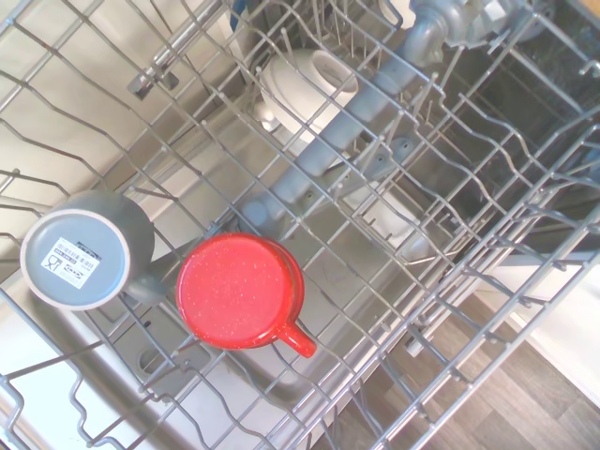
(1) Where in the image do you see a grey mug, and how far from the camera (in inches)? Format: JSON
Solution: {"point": [82, 249], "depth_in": 16.2}
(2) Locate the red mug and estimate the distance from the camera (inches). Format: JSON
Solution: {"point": [241, 292], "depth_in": 14.8}
